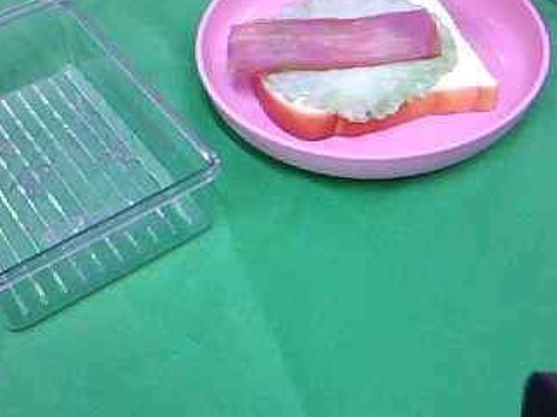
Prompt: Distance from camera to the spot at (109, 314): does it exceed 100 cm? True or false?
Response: False

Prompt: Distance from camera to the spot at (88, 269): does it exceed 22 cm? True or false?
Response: True

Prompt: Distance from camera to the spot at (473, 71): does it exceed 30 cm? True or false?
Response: True

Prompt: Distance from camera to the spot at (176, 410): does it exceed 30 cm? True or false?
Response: True

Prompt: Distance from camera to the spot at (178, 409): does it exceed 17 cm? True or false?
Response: True

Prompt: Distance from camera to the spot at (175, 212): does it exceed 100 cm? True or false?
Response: False

